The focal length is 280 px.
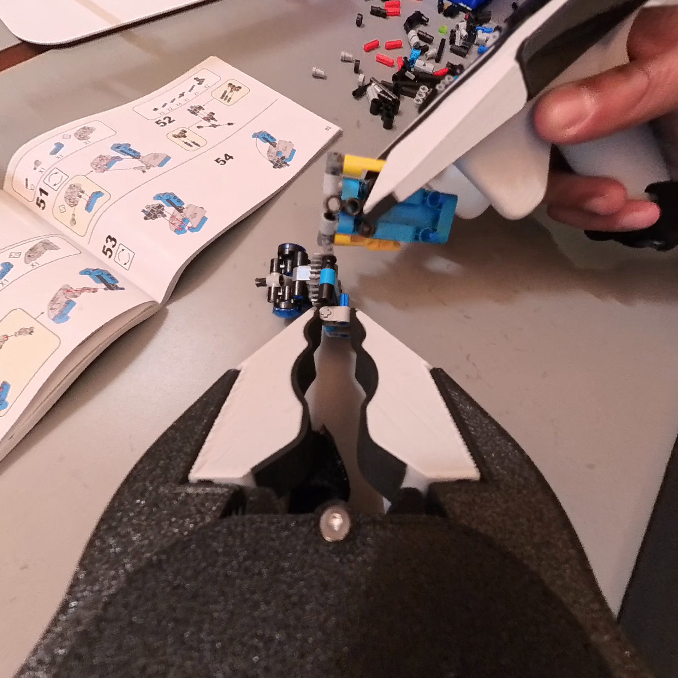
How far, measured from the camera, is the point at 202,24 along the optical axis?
9.63 inches

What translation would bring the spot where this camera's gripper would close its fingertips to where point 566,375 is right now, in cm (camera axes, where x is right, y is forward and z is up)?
(13.7, 1.9, -3.6)

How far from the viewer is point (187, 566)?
4.6 centimetres

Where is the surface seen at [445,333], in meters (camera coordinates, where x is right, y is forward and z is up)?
(0.065, 0.173, 0.003)

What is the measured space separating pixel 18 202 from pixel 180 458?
8.47 inches

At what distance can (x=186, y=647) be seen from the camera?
0.126 ft

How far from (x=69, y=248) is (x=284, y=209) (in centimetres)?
12.2

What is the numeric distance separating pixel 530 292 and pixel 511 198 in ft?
0.297

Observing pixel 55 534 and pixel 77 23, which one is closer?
pixel 55 534

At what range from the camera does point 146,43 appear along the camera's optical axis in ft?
0.755

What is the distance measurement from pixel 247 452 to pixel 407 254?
16.2 cm

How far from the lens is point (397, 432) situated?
7.3cm

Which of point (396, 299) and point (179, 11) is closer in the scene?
point (396, 299)

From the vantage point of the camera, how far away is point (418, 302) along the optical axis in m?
0.178

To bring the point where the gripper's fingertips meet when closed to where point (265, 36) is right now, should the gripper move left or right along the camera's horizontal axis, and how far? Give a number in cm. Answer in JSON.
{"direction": "left", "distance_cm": 6.4}

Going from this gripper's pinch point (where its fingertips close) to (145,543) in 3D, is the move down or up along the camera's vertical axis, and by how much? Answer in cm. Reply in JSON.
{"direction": "down", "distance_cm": 5.2}

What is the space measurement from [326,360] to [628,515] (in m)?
0.178

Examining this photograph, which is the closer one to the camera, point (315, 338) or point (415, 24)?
point (315, 338)

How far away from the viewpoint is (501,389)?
165 mm

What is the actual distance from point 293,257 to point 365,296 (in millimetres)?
50

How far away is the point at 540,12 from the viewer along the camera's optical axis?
0.332ft

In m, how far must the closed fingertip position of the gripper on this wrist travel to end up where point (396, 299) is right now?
0.045

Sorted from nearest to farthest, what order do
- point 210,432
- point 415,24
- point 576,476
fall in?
point 210,432 < point 576,476 < point 415,24

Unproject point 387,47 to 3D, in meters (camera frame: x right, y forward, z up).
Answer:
(0.044, 0.255, 0.261)

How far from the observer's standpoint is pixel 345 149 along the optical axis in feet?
0.702

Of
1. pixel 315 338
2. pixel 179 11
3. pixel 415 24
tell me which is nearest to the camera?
pixel 315 338

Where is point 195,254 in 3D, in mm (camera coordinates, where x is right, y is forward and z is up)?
(-82, 162, 48)
